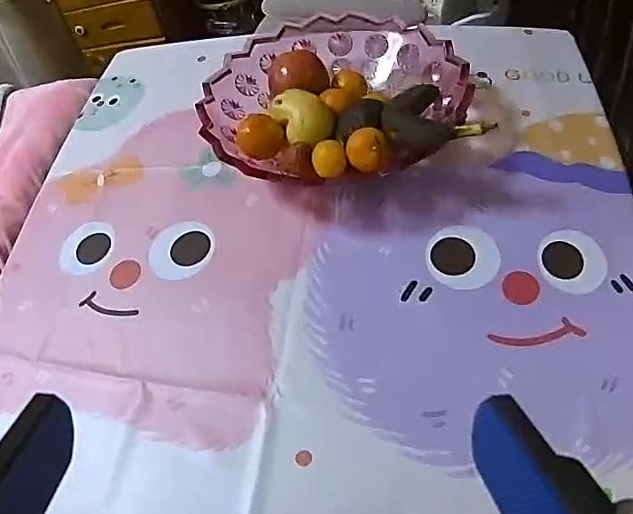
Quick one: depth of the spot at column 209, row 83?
54.8 centimetres.
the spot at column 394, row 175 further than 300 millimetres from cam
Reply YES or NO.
YES.
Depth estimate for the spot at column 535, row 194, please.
49.5 centimetres.
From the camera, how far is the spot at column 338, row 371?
42.5 centimetres.
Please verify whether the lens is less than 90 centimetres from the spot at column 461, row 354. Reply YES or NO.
YES.
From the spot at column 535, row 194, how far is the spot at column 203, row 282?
32.7 centimetres.
